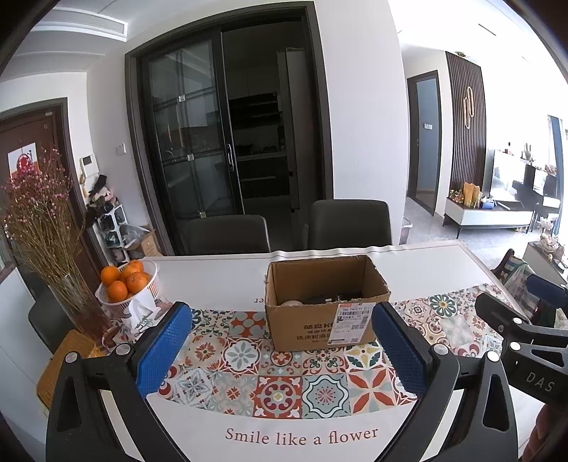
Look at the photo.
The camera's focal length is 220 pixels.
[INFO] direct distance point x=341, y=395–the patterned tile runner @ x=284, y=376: 0.13 metres.
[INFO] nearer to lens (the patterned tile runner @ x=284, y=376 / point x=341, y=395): Point x=341, y=395.
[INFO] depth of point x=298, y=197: 1.82 metres.
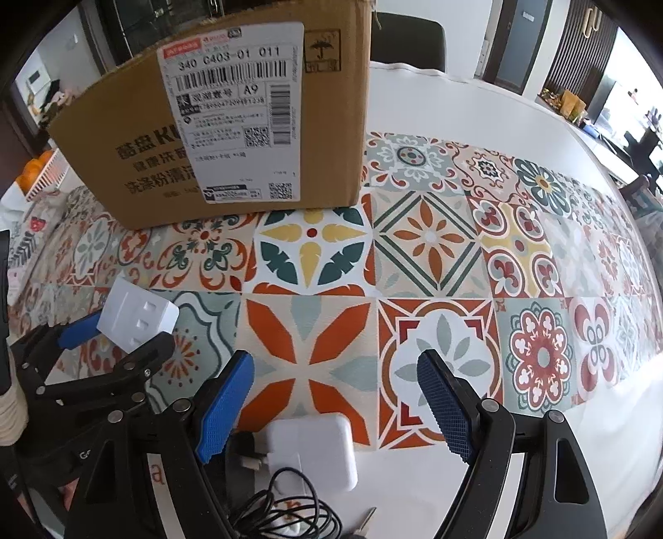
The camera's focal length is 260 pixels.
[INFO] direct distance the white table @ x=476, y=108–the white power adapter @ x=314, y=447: 0.47 metres.
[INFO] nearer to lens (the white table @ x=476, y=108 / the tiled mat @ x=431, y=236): The tiled mat.
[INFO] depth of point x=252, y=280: 0.17 metres.
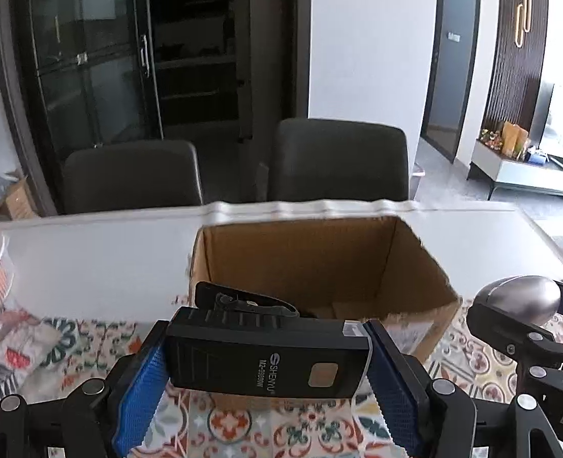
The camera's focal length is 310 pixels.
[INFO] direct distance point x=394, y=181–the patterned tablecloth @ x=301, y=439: 0.70 metres.
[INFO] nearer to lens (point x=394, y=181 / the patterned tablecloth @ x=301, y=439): The patterned tablecloth @ x=301, y=439.
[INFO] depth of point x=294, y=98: 1.33 metres.
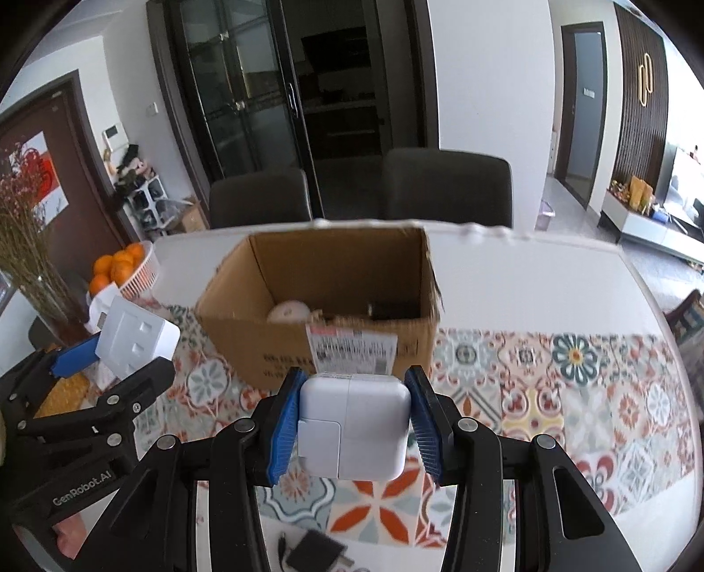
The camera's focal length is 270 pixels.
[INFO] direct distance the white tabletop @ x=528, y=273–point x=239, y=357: 0.49 metres.
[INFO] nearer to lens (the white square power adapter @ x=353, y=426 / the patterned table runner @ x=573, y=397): The white square power adapter.
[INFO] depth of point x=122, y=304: 0.14 metres.
